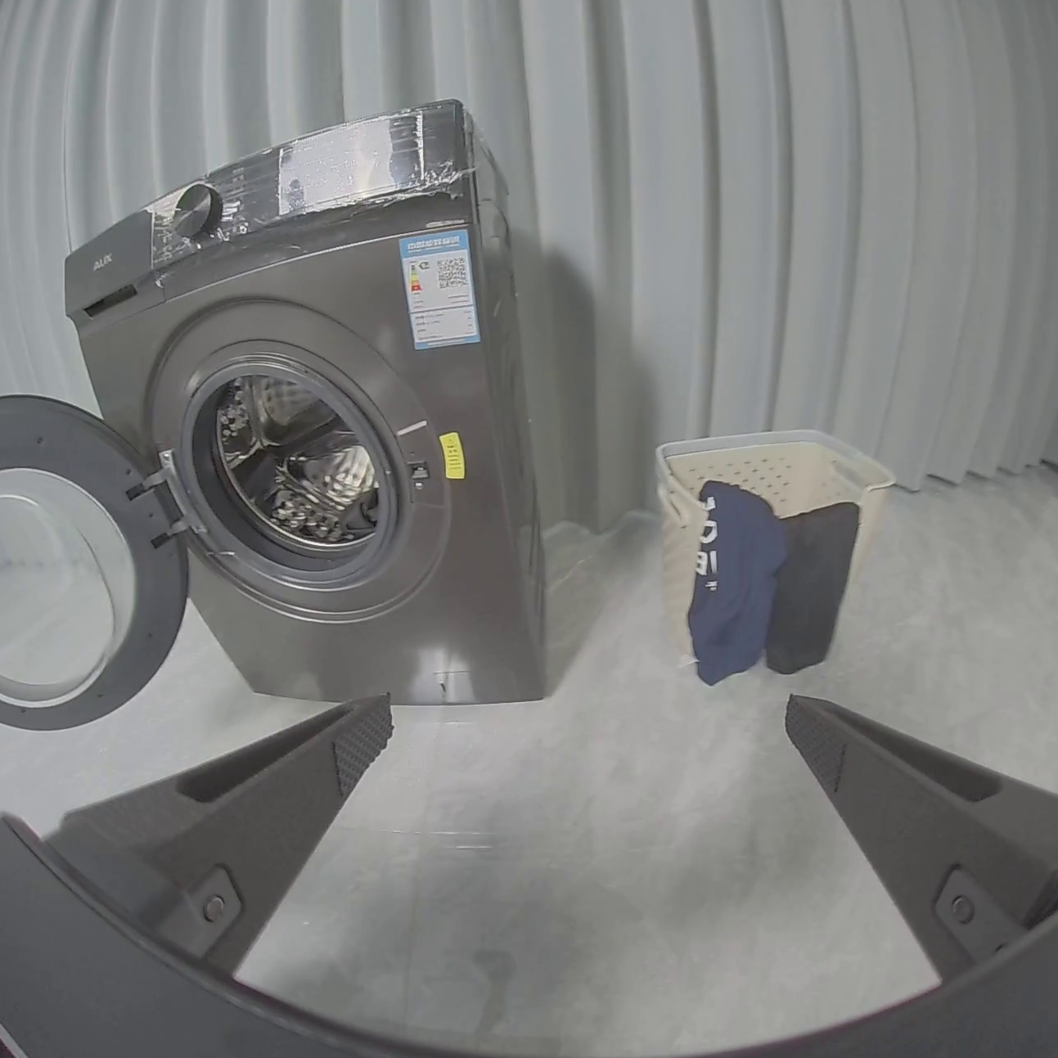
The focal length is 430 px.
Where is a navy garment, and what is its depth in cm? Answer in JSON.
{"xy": [737, 560], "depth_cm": 53.8}
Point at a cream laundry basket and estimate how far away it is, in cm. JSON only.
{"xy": [798, 472], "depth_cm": 83.7}
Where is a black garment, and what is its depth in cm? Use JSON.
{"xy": [819, 538], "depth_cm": 58.0}
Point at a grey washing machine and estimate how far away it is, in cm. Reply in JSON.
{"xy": [307, 459], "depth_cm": 77.8}
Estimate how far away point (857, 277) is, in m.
0.93
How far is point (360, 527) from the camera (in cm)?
62.8
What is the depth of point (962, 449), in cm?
113.6
